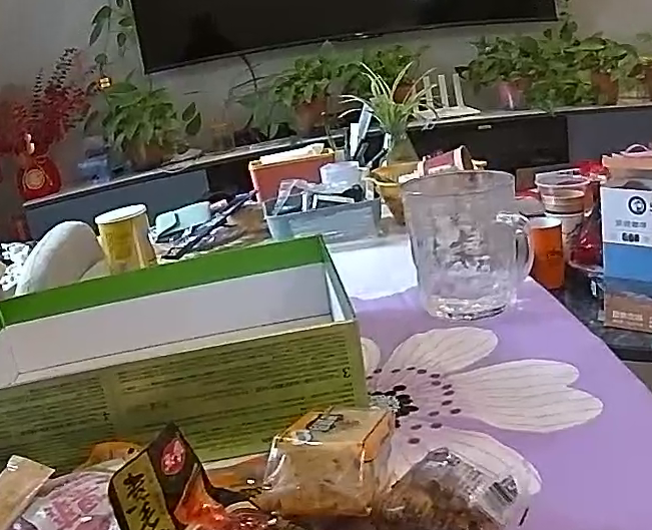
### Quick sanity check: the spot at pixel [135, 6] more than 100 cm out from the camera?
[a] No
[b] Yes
b

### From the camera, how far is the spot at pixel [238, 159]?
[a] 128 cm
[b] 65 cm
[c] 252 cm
c

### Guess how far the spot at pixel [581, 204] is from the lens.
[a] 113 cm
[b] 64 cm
a

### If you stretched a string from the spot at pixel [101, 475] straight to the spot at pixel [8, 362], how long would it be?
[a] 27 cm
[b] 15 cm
a

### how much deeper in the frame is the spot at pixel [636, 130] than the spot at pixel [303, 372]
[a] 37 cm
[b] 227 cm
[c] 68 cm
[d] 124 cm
b

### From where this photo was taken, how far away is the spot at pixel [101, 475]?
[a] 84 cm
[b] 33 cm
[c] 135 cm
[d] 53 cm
b

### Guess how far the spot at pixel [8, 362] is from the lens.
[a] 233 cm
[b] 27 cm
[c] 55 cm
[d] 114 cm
c

